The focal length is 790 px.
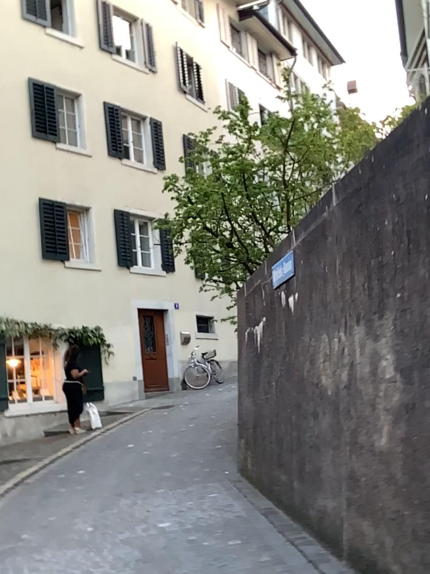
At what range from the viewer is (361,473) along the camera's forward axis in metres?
4.70

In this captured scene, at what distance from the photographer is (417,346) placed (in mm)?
3942

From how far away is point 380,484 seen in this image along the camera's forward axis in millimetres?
4401

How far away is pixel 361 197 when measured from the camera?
4.83 meters

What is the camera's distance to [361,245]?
480 centimetres
